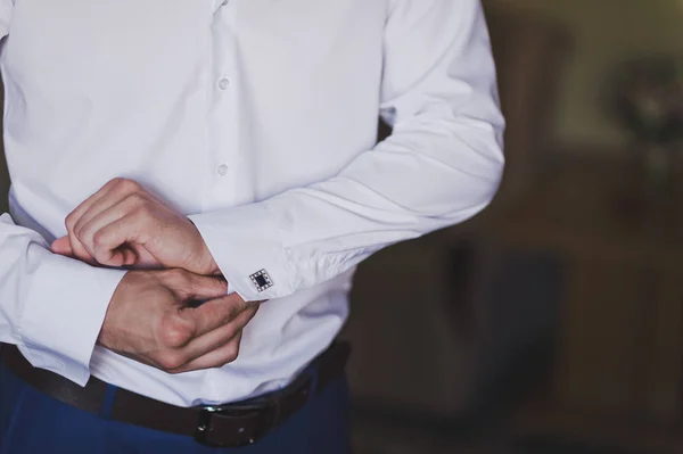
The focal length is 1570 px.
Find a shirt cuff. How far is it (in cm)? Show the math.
Position in the image: (65, 315)
Opposite edges: (49, 370), (81, 262)
Size in pixels = sqrt((81 - 49)**2 + (370 - 262)**2) = 113 px
True size ~ 9.5 cm
Depth = focal length * true size / size in pixels = 1570 * 9.5 / 113 = 132.0 cm
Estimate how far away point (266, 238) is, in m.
1.346
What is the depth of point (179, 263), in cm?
133.0
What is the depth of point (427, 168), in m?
1.396
